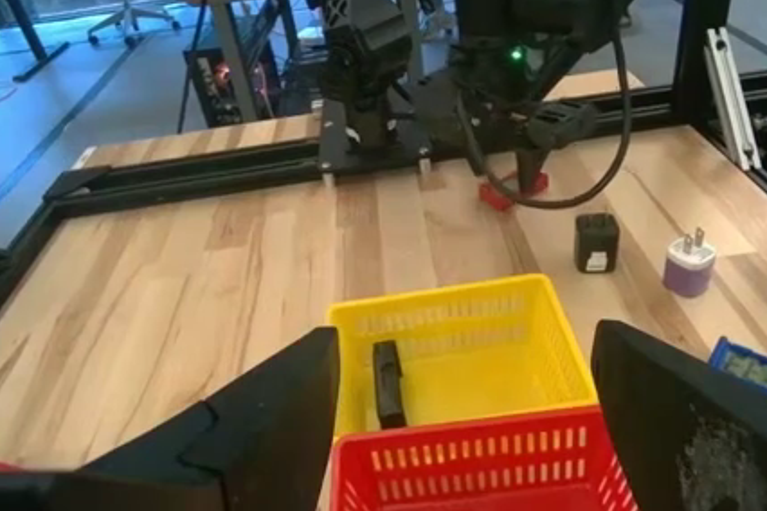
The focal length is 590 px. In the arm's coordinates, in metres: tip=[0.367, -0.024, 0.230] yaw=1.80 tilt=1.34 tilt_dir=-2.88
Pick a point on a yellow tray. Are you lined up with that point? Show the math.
Yellow tray: at (481, 333)
Spot straight below the gripper: below the picture
Gap right in the picture ≈ 0.006 m
Gap up in the picture ≈ 0.231 m
Picture right, in the arm's axes = (cos(yaw), sin(yaw)) = (cos(1.80), sin(1.80)) = (-0.227, 0.974)
Picture up, in the arm's axes = (-sin(yaw), cos(yaw)) = (-0.974, -0.227)
Move = gap right × picture right + gap up × picture up = 0.006 × (-0.227, 0.974) + 0.231 × (-0.974, -0.227) = (-0.226, -0.047) m
New position = tip + move = (0.367, -0.024) + (-0.226, -0.047) = (0.141, -0.071) m
Distance to move = √((-0.226)² + (-0.047)²) = 0.231 m
Lined up (within 0.02 m)? 0.231 ≥ 0.02, so no
